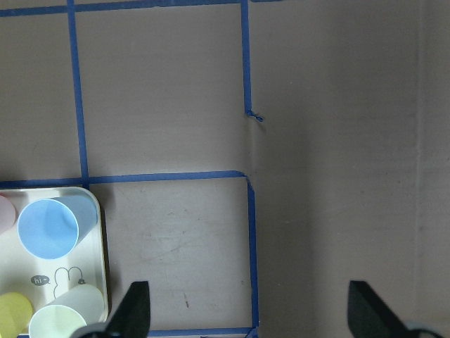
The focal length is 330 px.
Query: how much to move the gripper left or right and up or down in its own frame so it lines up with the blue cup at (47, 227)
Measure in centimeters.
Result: left 25.8, down 5.0
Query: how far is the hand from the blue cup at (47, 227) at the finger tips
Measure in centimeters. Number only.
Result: 38.5
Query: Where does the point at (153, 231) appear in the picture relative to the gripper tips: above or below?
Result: above
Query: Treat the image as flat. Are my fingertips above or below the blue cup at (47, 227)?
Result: below
